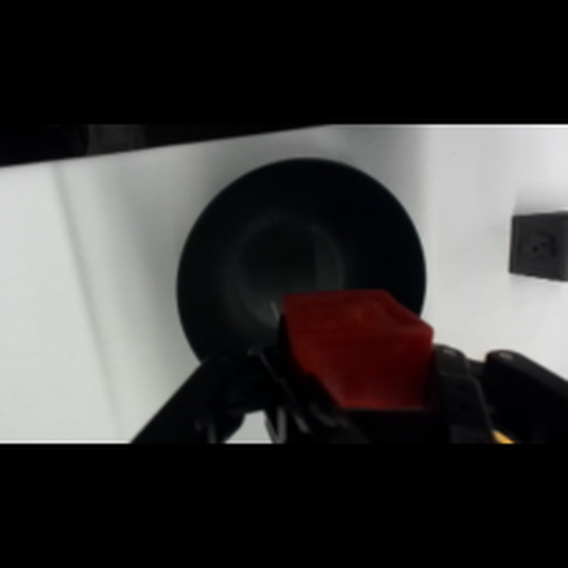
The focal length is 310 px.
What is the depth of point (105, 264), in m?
0.250
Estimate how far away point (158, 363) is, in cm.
27.0
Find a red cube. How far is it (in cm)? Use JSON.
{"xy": [358, 348], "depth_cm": 10.6}
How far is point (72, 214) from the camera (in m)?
0.241
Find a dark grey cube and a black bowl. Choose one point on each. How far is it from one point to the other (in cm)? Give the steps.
Dark grey cube: at (541, 244), depth ≈ 27.2 cm
Black bowl: at (254, 259), depth ≈ 26.3 cm
Gap in the image plane ≈ 25.4 cm
Depth gap = 27.2 − 26.3 = 0.9 cm
Distance = √(gap in the image plane² + depth gap²) = √(25.4² + 0.9²) = 25.4 cm
